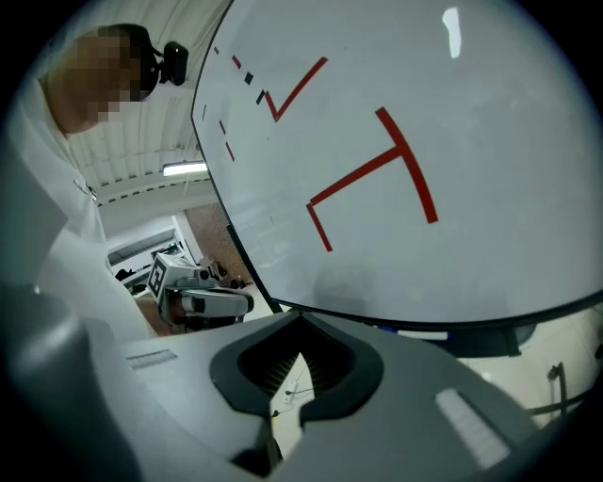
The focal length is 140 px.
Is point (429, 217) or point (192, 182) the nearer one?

Point (429, 217).

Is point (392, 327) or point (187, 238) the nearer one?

Point (392, 327).

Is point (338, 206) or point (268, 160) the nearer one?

Point (338, 206).

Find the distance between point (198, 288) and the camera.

201 mm.

